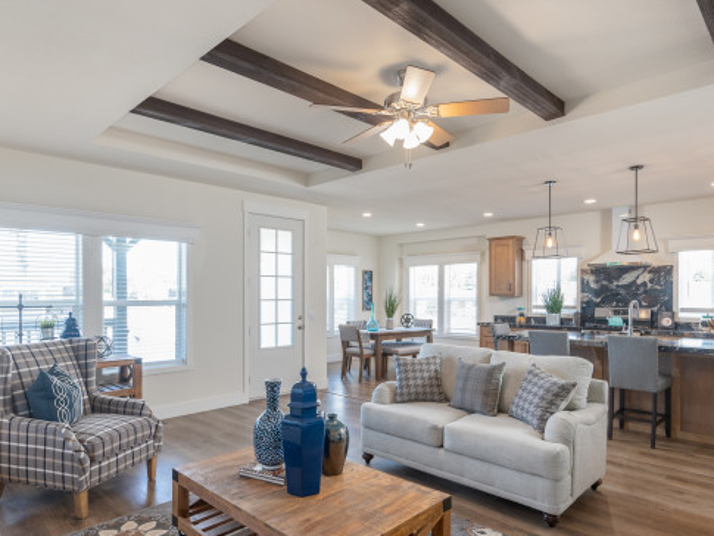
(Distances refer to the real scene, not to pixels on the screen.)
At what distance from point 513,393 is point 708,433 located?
2115mm

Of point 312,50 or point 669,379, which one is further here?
point 669,379

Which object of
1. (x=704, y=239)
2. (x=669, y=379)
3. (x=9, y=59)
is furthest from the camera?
(x=704, y=239)

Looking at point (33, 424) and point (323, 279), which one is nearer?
point (33, 424)

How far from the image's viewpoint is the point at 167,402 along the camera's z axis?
4.77 metres

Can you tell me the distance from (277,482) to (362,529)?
541 mm

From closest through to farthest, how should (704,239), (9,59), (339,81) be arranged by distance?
1. (9,59)
2. (339,81)
3. (704,239)

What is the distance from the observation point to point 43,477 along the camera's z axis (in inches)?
107

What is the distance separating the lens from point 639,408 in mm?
4528

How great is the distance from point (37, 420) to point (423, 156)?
3448mm

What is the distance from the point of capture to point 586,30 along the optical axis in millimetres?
2595

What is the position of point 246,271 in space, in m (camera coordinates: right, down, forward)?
(-1.26, 0.06, 5.49)

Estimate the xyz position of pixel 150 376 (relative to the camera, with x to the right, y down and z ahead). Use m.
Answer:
(-2.02, 1.07, 4.67)

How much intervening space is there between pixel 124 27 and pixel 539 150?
3.15m

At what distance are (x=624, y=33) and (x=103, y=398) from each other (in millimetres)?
3878

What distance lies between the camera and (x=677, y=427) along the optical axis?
13.8ft

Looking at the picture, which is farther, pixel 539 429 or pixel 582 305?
pixel 582 305

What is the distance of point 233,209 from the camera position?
17.8 feet

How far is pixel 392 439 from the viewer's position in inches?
132

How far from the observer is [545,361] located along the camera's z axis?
3276 millimetres

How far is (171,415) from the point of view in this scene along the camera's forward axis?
188 inches

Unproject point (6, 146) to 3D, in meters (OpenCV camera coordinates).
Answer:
(-2.83, -0.97, 3.95)

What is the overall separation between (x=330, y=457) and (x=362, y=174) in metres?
3.25
